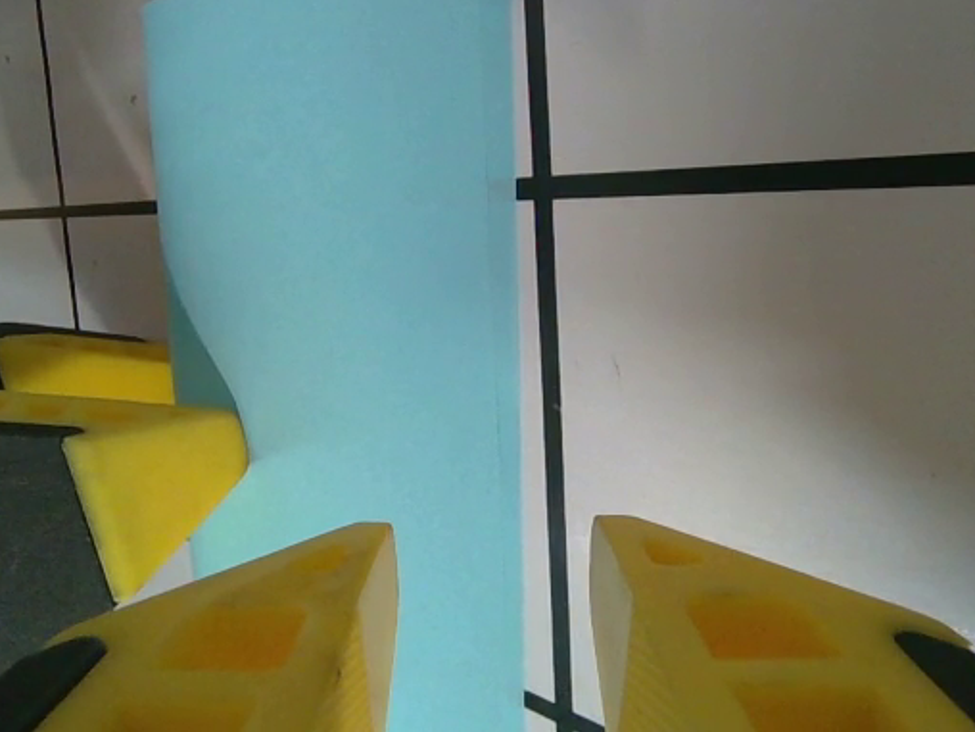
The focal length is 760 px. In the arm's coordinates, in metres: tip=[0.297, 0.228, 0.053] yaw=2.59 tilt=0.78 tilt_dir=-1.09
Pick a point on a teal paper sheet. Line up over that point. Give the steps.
Teal paper sheet: pixel (331, 108)
Going straight down, the gripper lands at: (652, 469)
Offset right in the image ≈ -0.067 m
Offset up in the image ≈ 0.065 m
Image right, in the arm's axes = (cos(yaw), sin(yaw)) = (cos(2.59), sin(2.59)) = (-0.852, 0.524)
Image up, in the arm's axes = (-sin(yaw), cos(yaw)) = (-0.524, -0.852)
Move = offset right × image right + offset up × image up = -0.067 × (-0.852, 0.524) + 0.065 × (-0.524, -0.852) = (0.023, -0.090) m
Goal = tip + move = (0.297, 0.228) + (0.023, -0.090) = (0.320, 0.138) m
Distance to move = √(0.023² + (-0.090)²) = 0.093 m
Lined up before the move (within 0.02 m)? 0.093 ≥ 0.02, so no
